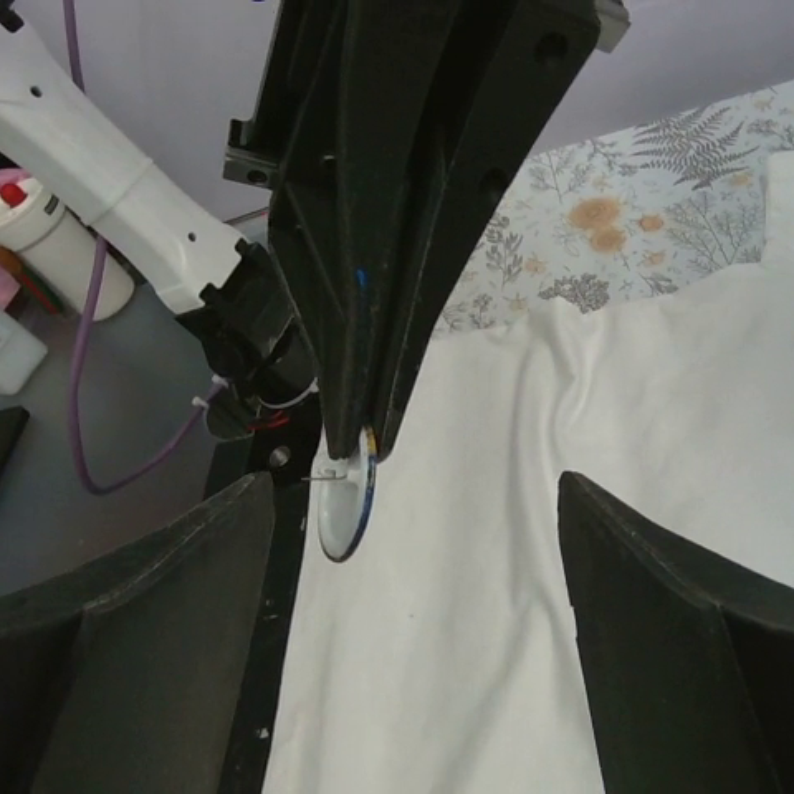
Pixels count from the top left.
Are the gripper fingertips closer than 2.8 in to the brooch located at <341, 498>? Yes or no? Yes.
